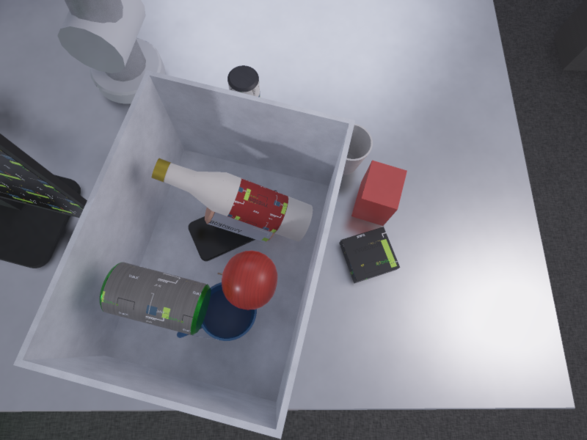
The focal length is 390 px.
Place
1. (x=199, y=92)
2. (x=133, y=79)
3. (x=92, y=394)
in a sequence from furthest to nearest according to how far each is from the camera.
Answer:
(x=133, y=79), (x=92, y=394), (x=199, y=92)

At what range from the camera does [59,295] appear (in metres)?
0.465

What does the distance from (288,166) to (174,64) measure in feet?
1.137

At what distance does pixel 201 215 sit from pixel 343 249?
26.3 centimetres

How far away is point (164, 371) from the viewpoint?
0.629 meters

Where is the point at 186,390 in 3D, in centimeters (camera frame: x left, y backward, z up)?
(13.9, -51.0, -22.2)

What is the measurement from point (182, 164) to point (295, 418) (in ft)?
3.558

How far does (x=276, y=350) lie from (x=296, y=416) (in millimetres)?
918

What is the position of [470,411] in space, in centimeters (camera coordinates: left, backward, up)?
(-65.5, -144.5, -70.6)

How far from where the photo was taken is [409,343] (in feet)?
2.166

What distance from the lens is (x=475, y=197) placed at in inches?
29.45

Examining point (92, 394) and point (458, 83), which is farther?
point (458, 83)

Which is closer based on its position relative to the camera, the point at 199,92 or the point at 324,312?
the point at 199,92

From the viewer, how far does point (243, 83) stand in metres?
0.648

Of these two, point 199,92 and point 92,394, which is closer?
point 199,92

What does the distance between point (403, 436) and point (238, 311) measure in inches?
44.52

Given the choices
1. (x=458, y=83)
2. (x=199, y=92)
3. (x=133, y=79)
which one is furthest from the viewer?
(x=458, y=83)

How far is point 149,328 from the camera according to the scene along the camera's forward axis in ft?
2.126

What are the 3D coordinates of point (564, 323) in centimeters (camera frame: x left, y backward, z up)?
(-108.0, -155.8, -41.3)

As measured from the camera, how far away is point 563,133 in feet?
6.005

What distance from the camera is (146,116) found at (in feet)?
1.858

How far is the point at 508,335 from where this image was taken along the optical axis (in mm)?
671

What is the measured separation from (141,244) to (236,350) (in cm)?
24.0
